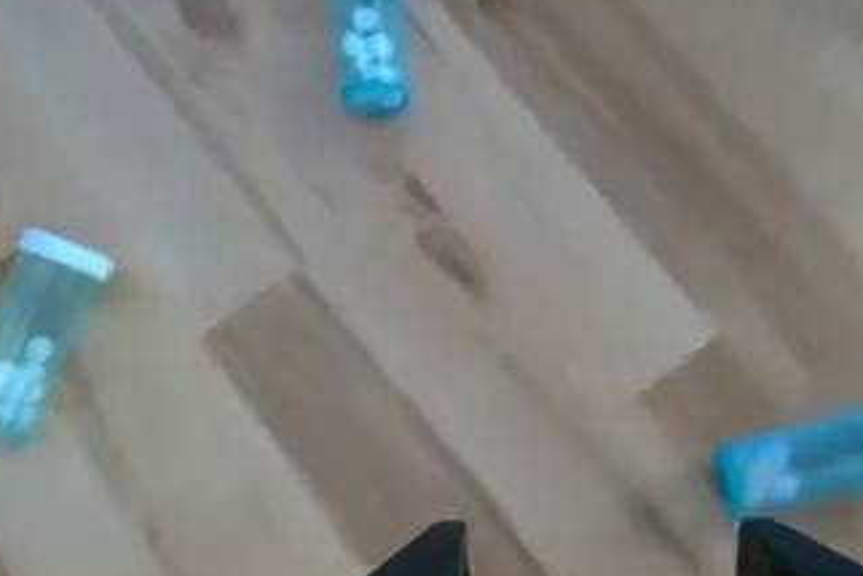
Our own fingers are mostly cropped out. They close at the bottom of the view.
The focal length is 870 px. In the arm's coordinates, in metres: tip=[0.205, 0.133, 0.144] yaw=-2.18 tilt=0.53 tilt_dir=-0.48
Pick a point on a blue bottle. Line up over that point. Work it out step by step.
Blue bottle: at (832, 456)
Spot straight below the gripper: (610, 555)
Offset right in the picture ≈ 0.065 m
Offset up in the picture ≈ 0.029 m
Picture right, in the arm's axes = (cos(yaw), sin(yaw)) = (cos(-2.18), sin(-2.18)) = (-0.572, -0.820)
Picture up, in the arm's axes = (-sin(yaw), cos(yaw)) = (0.820, -0.572)
Move = offset right × picture right + offset up × picture up = 0.065 × (-0.572, -0.820) + 0.029 × (0.820, -0.572) = (-0.013, -0.070) m
New position = tip + move = (0.205, 0.133) + (-0.013, -0.070) = (0.192, 0.063) m
Length of the move = √((-0.013)² + (-0.070)²) = 0.071 m
Already lined up (within 0.02 m)? 0.071 ≥ 0.02, so no
